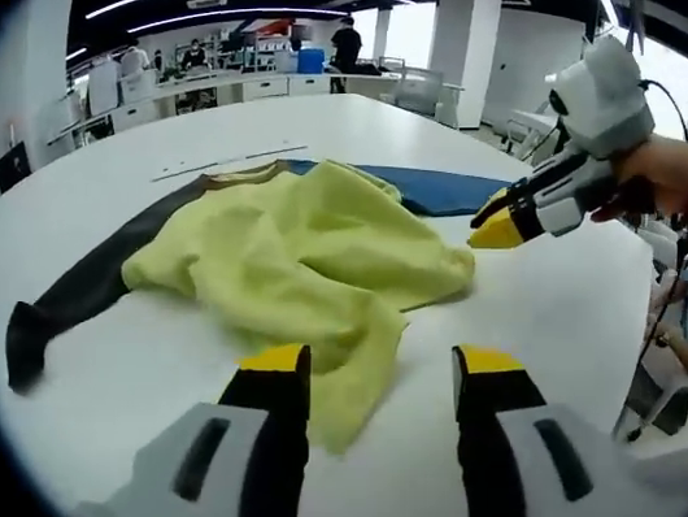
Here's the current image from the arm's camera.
Where along the depth axis is pixel column 262, row 269, counting from the camera?
0.7 feet

What's the distance to pixel column 292, row 148 from the camera position?
1.5 feet

Estimate how far from the lens pixel column 322, row 178 is.
0.9 feet

